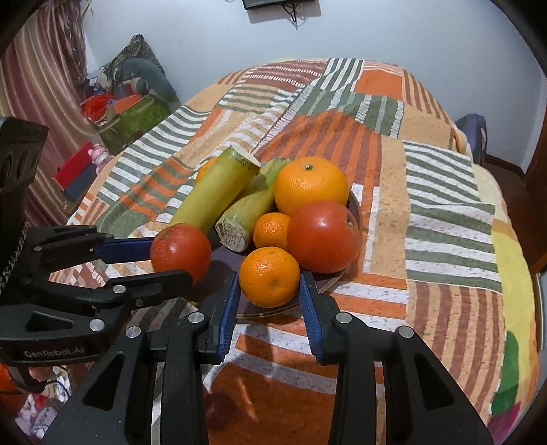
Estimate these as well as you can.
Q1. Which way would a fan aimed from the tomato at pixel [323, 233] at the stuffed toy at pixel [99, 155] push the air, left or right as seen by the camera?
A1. left

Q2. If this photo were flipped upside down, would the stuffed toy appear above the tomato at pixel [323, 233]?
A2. no

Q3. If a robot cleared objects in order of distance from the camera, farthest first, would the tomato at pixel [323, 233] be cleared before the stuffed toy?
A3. no

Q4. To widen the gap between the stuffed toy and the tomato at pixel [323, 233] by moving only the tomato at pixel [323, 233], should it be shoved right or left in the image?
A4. right

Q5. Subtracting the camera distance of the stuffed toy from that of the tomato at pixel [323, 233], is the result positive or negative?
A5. negative

